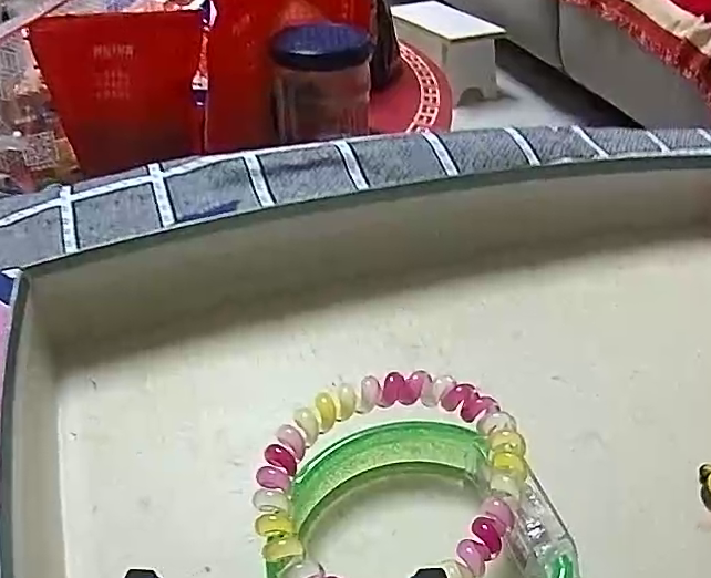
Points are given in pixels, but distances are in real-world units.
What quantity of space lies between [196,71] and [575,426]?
470 millimetres

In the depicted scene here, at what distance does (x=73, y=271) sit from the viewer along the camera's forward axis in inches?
8.23

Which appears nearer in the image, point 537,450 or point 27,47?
point 537,450

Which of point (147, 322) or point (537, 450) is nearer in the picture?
point (537, 450)

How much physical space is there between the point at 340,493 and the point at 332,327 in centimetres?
6.8

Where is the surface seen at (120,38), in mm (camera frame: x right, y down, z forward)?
(-196, -225, 544)

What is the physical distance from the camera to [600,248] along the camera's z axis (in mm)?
266

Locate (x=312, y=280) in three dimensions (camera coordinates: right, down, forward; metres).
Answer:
(-0.015, -0.003, 0.237)

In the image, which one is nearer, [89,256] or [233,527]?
[233,527]

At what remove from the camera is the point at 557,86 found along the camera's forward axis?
169.4 cm

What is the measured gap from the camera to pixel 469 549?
0.477ft

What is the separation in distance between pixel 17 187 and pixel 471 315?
0.55 m

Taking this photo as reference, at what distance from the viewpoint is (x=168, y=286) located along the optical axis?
0.727ft

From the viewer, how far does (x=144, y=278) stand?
21.8 centimetres

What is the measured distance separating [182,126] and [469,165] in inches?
13.89

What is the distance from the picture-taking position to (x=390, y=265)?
244 mm

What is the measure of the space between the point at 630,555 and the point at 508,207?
0.13 metres

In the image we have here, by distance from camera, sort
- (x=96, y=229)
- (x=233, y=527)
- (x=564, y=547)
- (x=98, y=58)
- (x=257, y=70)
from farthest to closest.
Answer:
1. (x=257, y=70)
2. (x=98, y=58)
3. (x=96, y=229)
4. (x=233, y=527)
5. (x=564, y=547)

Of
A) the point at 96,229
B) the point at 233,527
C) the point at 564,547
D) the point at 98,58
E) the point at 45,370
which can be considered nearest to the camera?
the point at 564,547

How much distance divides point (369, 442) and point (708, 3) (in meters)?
1.23

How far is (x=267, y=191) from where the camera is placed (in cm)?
30.0

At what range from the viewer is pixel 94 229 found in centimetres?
28.1

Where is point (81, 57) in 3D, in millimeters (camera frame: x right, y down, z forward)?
(-236, -216, 554)
